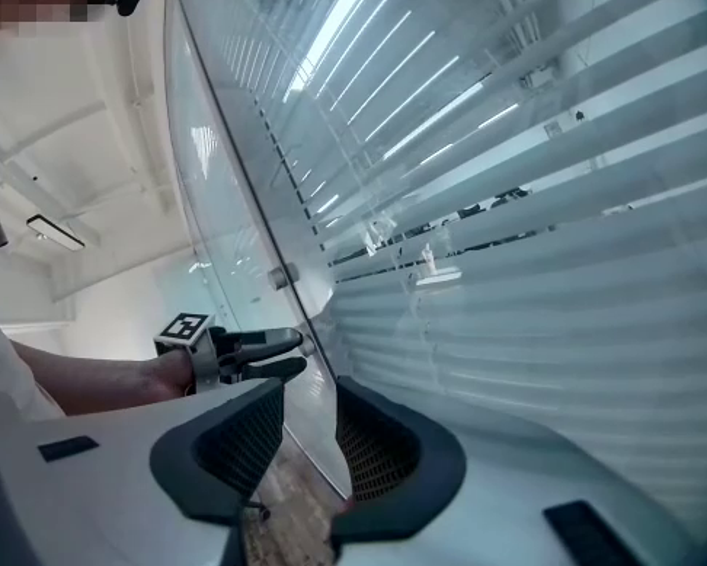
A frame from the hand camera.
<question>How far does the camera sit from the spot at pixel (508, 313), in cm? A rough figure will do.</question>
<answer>about 13 centimeters</answer>
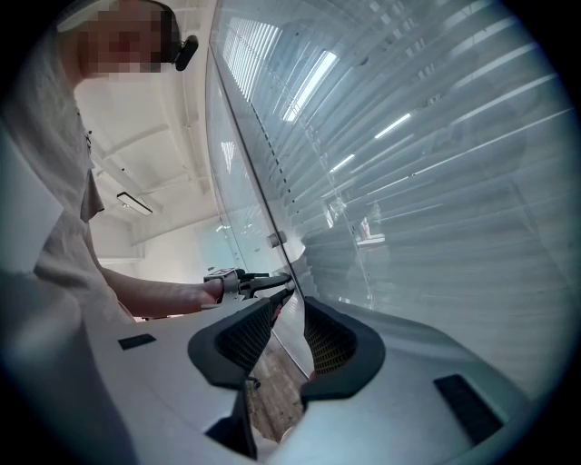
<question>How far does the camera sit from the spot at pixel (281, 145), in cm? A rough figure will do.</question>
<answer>about 23 centimeters</answer>
